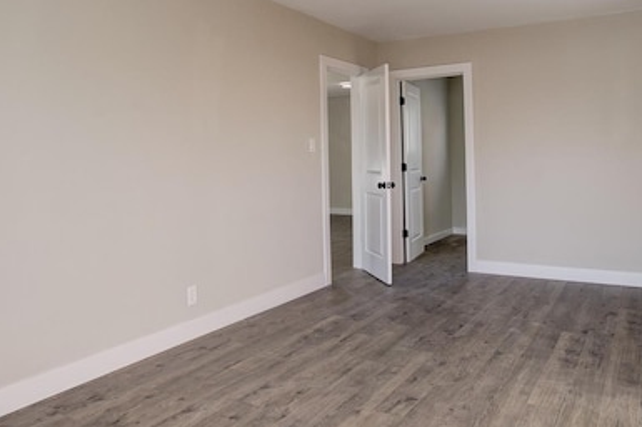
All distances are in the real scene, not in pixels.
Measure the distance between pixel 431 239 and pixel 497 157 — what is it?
6.92 feet

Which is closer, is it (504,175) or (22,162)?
(22,162)

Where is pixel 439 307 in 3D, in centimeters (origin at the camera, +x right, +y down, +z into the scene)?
(94, 74, 430)

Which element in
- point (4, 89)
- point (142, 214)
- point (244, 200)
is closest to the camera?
point (4, 89)

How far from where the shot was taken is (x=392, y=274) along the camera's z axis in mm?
5444

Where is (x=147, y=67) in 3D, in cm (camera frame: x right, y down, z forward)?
(-107, -90, 322)

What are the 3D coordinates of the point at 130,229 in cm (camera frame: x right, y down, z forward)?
(-113, 9, 320)

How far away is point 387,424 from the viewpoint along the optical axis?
246 cm

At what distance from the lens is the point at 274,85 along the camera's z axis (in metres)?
4.32

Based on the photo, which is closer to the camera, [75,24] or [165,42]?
[75,24]

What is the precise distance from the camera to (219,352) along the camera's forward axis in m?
3.39

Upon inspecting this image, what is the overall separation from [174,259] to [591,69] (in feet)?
13.2

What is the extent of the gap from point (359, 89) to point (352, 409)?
3.68 m

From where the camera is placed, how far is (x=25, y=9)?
2586mm

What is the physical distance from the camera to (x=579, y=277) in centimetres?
506

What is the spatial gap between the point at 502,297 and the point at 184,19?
10.9 feet

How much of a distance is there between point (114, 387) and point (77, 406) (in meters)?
0.22

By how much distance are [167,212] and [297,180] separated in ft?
4.89

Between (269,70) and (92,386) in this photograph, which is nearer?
(92,386)

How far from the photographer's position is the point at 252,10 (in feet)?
13.2

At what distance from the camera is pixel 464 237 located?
25.0ft

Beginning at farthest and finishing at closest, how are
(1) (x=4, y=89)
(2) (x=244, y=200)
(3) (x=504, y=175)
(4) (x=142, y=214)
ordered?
(3) (x=504, y=175)
(2) (x=244, y=200)
(4) (x=142, y=214)
(1) (x=4, y=89)

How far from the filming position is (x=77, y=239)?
2912 millimetres
